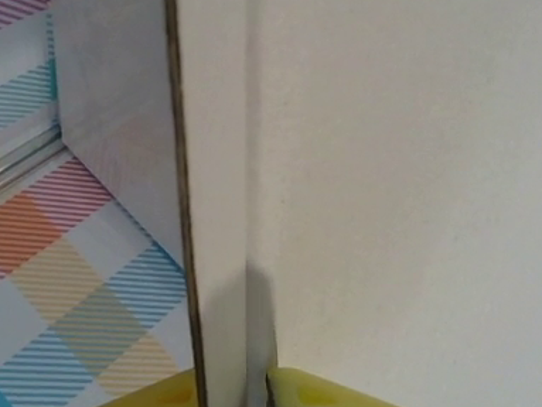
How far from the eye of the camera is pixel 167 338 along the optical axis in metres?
0.727

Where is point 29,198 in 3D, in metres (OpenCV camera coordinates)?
(-0.334, -0.007, 0.747)

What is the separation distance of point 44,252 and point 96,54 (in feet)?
1.055

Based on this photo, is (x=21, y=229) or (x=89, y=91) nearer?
(x=89, y=91)

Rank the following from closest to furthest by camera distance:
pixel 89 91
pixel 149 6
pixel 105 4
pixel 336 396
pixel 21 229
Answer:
1. pixel 336 396
2. pixel 149 6
3. pixel 105 4
4. pixel 89 91
5. pixel 21 229

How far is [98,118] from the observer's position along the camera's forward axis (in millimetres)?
604

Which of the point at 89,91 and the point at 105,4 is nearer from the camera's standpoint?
the point at 105,4

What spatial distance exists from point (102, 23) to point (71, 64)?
115 mm

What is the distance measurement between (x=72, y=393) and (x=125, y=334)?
0.094m

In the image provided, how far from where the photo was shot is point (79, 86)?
1.929ft

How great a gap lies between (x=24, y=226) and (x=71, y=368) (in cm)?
19.9

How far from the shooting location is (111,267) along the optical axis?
0.743 meters

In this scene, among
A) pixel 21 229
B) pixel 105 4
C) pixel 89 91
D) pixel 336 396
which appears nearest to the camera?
pixel 336 396

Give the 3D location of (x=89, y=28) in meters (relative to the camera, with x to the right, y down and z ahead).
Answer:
(-0.168, -0.162, 0.499)

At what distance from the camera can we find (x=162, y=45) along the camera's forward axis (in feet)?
1.429

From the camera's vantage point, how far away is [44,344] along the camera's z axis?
0.678 meters

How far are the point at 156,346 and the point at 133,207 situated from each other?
184mm

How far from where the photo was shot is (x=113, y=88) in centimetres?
53.6

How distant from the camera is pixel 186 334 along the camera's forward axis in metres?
0.736

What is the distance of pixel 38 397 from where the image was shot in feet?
2.141

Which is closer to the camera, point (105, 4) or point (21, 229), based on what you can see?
point (105, 4)

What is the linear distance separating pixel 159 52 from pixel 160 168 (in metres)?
0.158

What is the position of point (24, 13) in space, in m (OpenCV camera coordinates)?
(-0.250, -0.193, 0.542)
